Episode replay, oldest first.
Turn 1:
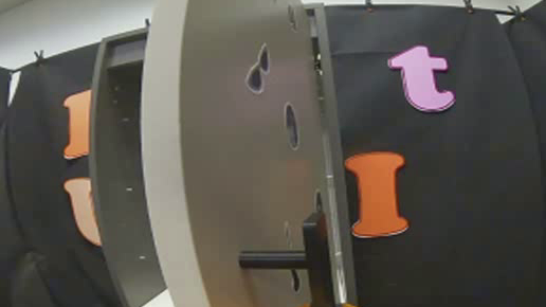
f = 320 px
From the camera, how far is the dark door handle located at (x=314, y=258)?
Its depth is about 4.8 inches.
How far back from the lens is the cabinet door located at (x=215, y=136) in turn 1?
Its depth is about 5.3 inches.
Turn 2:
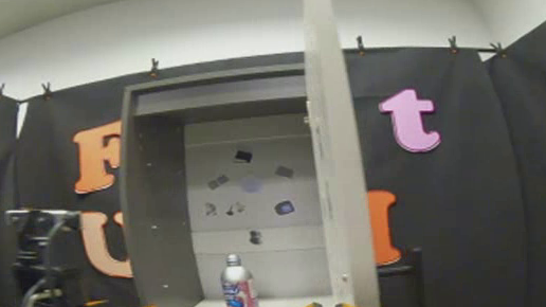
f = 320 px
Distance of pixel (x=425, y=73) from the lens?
Its depth is about 44.1 inches.
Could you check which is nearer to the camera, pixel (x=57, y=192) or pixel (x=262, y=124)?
Going with pixel (x=262, y=124).
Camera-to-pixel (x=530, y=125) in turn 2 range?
35.7 inches, roughly.
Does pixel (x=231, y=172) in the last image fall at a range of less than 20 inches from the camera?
no
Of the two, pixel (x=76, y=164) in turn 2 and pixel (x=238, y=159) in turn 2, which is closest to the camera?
Looks like pixel (x=238, y=159) in turn 2.
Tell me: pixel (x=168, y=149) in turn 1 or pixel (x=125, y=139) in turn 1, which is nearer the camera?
I'd say pixel (x=168, y=149) in turn 1.
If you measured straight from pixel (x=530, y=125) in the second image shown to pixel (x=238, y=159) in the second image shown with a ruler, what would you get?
Looks like 41.9 inches.
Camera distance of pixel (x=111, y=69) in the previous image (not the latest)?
Somewhere near 21.0 inches.
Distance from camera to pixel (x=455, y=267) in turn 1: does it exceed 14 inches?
yes
